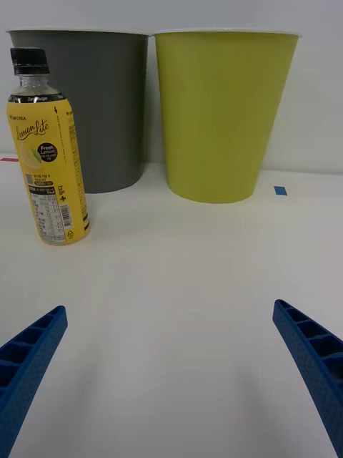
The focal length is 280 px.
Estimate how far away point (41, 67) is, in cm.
25.9
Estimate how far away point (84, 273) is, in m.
0.307
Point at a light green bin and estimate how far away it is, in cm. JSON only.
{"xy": [219, 107], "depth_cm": 36.8}
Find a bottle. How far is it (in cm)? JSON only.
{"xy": [42, 126], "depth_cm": 26.9}
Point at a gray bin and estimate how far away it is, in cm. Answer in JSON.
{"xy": [105, 84], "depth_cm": 38.2}
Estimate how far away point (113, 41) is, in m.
0.355
